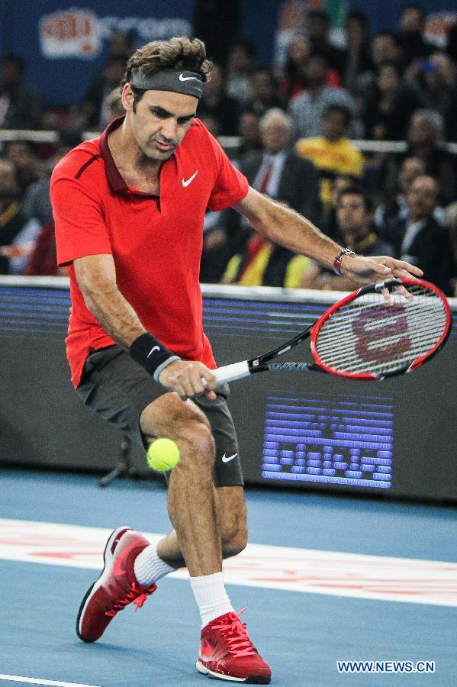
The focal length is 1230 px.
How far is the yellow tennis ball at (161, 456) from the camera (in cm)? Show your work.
Opposite edges: (163, 438), (163, 474)
Actual size ≈ 11.6 cm
Size in the image = 474 - 438 = 36 px
Depth = focal length × actual size / size in the image = 1230 × 11.6 / 36 = 396.3 cm
